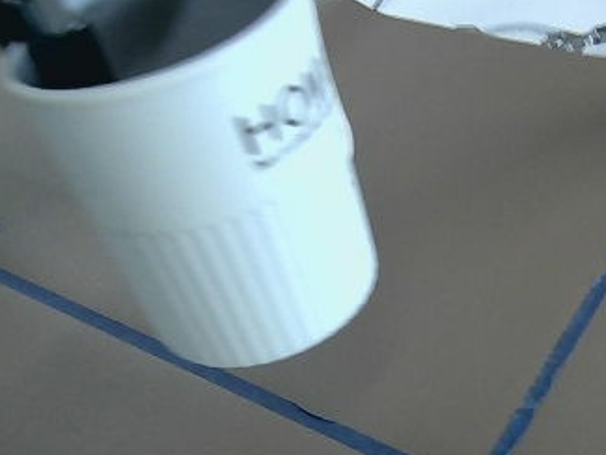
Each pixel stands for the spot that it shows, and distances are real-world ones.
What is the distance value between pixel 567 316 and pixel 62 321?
304 mm

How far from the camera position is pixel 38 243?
0.61 meters

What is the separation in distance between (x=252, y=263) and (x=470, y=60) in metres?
0.48

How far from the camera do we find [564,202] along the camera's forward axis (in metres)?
0.56

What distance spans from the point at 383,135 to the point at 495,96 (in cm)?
9.6

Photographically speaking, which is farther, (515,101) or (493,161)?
(515,101)

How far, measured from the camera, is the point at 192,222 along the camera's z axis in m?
0.28

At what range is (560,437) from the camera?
1.352 feet

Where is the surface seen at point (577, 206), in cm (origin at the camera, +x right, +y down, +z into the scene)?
(17.9, -1.5, 55.1)

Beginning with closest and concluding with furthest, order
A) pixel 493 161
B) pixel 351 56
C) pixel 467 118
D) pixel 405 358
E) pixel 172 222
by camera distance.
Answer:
pixel 172 222 < pixel 405 358 < pixel 493 161 < pixel 467 118 < pixel 351 56

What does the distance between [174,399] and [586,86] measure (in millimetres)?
398

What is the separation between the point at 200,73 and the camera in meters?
0.26

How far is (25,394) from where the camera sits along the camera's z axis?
19.73 inches

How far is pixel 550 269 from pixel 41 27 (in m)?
0.33

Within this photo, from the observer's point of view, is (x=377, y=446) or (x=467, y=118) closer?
(x=377, y=446)

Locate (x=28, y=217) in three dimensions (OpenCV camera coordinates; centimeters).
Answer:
(-19.1, -0.6, 64.2)

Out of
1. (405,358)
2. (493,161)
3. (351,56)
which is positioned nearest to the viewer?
(405,358)

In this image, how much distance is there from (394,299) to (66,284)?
213 millimetres

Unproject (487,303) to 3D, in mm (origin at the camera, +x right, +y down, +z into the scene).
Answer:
(108, 44, 496)

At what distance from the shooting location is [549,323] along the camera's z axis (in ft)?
1.56

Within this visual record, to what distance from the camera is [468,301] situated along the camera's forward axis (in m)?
0.50

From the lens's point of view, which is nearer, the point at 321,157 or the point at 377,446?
the point at 321,157

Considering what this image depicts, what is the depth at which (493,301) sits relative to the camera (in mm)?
495
